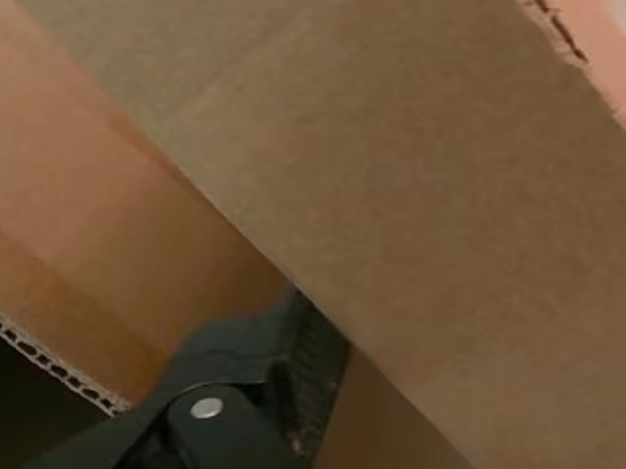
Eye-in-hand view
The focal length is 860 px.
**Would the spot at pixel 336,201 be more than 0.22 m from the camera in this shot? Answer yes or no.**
No.

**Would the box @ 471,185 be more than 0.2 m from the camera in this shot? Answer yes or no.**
No.

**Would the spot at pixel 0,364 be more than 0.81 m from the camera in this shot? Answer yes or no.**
No.

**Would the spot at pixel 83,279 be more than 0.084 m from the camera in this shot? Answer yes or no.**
Yes.

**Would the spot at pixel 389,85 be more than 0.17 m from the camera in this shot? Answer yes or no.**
No.

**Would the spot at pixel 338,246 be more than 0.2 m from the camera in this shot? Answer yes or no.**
No.

